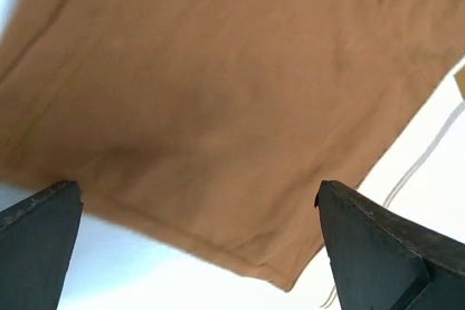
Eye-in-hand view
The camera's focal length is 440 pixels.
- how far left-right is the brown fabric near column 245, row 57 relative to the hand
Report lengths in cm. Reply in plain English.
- The lateral move that lines the hand up with the brown fabric is 1.7 centimeters to the right.
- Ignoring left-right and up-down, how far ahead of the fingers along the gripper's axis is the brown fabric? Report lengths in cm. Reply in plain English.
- The along-axis distance from the fingertips to the brown fabric works out to 5.0 centimeters.
